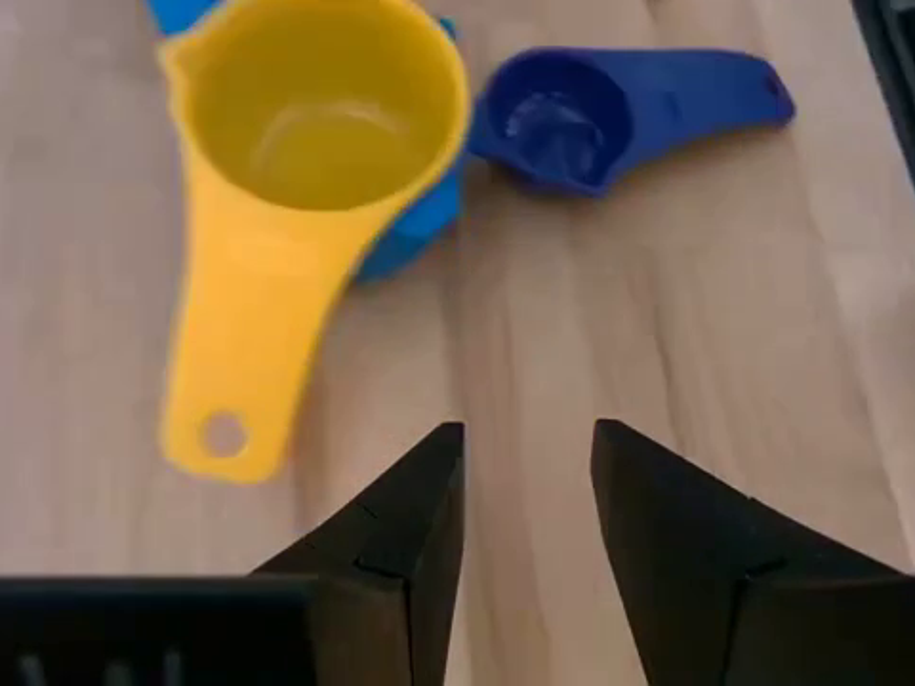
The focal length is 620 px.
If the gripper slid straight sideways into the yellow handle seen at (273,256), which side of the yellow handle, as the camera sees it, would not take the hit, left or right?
Left
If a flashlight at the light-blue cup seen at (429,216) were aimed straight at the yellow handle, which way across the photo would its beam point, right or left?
Left
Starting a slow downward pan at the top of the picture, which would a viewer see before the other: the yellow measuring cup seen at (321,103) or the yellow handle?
The yellow measuring cup
